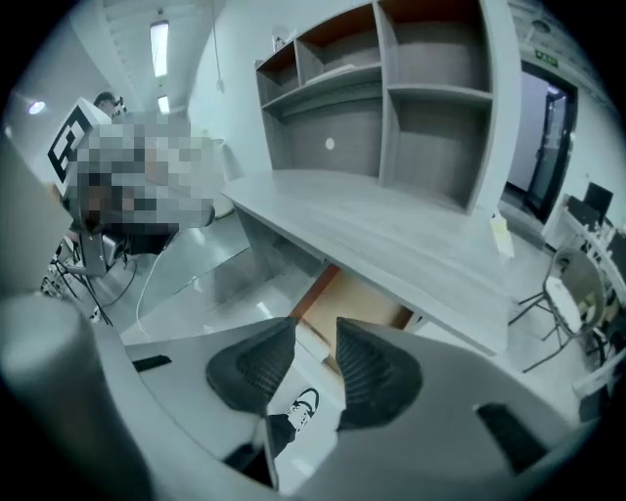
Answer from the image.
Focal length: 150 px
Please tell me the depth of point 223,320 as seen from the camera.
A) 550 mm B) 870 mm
B)
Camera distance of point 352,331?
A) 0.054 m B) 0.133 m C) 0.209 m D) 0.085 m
D)
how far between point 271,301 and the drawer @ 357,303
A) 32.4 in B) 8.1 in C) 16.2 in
A)
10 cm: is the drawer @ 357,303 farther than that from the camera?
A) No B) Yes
B)
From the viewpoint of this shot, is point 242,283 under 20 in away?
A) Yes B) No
B)
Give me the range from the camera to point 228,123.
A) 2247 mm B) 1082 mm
B)
